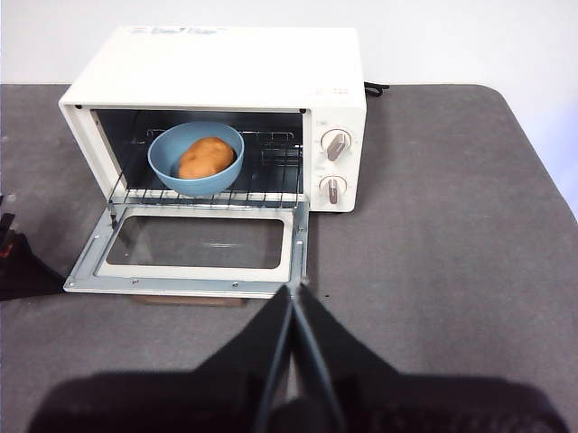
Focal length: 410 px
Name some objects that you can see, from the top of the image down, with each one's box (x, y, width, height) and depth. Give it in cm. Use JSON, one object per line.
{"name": "white toaster oven", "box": [60, 26, 306, 272], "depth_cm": 47.4}
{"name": "blue bowl", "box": [148, 122, 97, 75], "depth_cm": 55.7}
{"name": "brown potato", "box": [178, 137, 57, 42], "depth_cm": 53.1}

